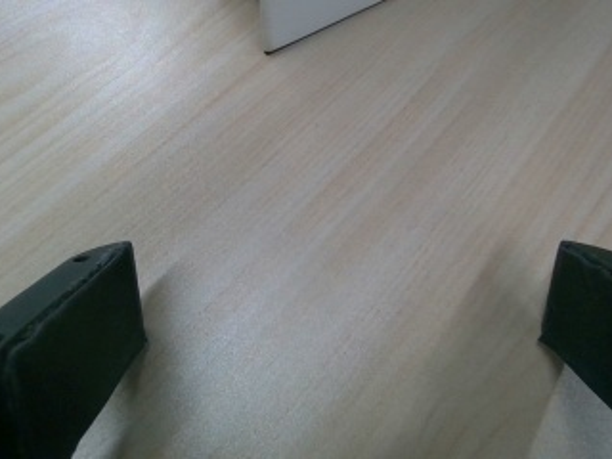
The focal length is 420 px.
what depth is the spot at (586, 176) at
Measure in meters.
0.119m.
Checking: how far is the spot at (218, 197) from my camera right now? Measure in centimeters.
11.4cm.
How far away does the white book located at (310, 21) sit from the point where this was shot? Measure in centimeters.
14.0cm.
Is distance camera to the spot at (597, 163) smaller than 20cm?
Yes.
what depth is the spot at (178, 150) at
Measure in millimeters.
121mm.
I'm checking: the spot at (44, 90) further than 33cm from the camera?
No.
